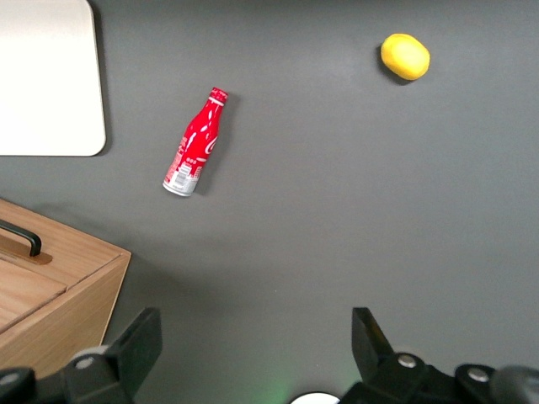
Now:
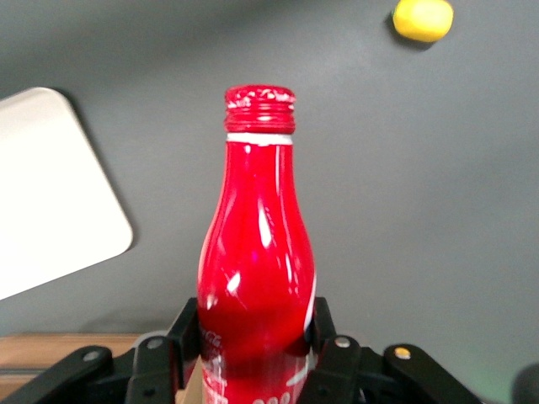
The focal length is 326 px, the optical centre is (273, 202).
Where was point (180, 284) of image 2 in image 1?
[128, 201]
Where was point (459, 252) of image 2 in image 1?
[370, 267]
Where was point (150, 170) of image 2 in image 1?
[139, 96]
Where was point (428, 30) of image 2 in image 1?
[404, 67]
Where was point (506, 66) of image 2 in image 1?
[463, 125]
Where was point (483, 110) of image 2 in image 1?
[432, 155]
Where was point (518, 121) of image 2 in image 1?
[457, 175]
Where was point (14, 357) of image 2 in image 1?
out of view
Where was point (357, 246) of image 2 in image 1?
[286, 228]
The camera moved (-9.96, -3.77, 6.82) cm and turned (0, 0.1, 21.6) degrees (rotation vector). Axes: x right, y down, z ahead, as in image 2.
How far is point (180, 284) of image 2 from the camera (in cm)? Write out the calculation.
Match in image 1: (128, 201)
Lens distortion: small
With the camera's turn undone = (128, 201) rotated by (0, -0.1, -21.6) degrees = (137, 255)
Shift in x = 137 − 180 = -43 px
Pixels from centre = 137 − 273 = -136 px
Depth = (focal length × move right − pixels from centre × move ahead) ÷ shift = (326 × (-9.96) − (-136) × 6.82) ÷ (-43) = (-3246.96 − (-927.52)) ÷ (-43) = -2319.44 ÷ (-43) = 53.9 cm
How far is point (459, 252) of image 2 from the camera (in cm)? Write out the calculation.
Match in image 1: (370, 267)
Lens distortion: small
With the camera's turn undone = (370, 267) rotated by (0, -0.1, -21.6) degrees = (386, 227)
Shift in x = 386 − 459 = -73 px
Pixels from centre = 386 − 273 = 113 px
Depth = (focal length × move right − pixels from centre × move ahead) ÷ shift = (326 × (-9.96) − 113 × 6.82) ÷ (-73) = (-3246.96 − 770.66) ÷ (-73) = -4017.62 ÷ (-73) = 55.0 cm
